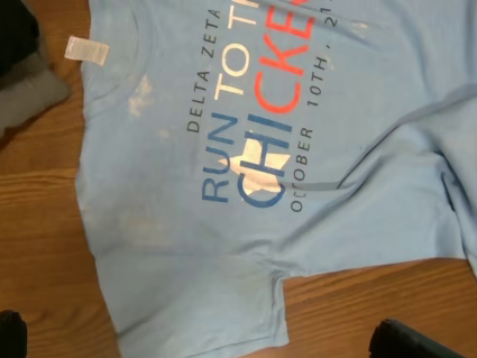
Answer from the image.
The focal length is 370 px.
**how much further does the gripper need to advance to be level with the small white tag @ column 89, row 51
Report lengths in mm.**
377 mm.

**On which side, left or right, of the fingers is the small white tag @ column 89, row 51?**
Pretty sure it's left.

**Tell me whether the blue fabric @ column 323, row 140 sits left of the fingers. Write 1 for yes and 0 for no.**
0

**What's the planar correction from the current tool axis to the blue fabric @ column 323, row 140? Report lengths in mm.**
It's 151 mm right and 57 mm down.

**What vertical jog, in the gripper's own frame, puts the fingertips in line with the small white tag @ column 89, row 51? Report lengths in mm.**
You'd move 45 mm up.

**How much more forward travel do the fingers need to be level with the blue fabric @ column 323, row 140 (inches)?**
Roughly 14.4 in.

